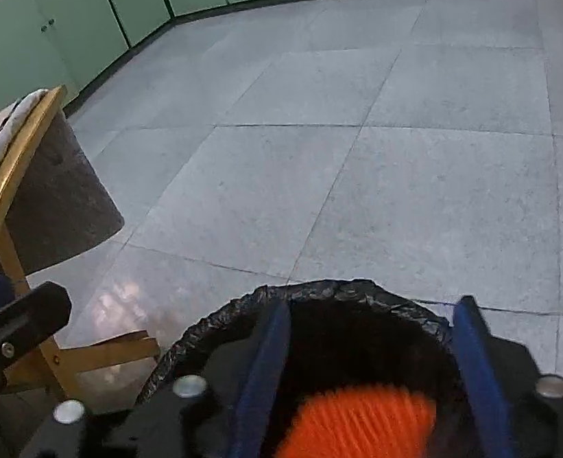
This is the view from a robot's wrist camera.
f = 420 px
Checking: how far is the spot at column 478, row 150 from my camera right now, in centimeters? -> 86.0
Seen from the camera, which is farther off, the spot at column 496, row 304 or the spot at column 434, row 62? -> spot at column 434, row 62
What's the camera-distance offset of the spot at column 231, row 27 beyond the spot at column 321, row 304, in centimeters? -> 162.3
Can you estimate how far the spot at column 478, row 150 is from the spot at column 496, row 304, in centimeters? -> 40.5
